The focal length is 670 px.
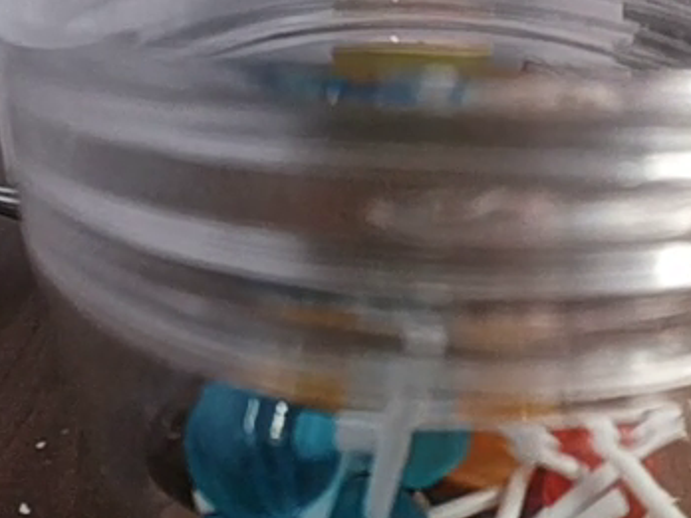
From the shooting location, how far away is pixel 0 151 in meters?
0.327

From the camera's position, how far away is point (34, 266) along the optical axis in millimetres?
233

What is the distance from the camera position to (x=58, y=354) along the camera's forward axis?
0.630 feet

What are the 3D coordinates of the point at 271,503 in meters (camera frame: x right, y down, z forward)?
(-0.005, 0.017, 0.044)

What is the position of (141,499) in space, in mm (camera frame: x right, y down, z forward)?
(-49, 57, 147)

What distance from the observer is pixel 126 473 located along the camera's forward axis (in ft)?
0.507

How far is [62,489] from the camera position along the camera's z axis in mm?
148

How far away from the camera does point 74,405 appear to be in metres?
0.173

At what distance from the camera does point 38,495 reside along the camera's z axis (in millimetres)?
145

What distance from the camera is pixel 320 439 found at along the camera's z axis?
0.147ft

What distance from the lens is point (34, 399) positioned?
17.4cm

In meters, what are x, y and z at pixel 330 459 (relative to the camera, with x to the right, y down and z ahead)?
(-0.001, 0.014, 0.044)
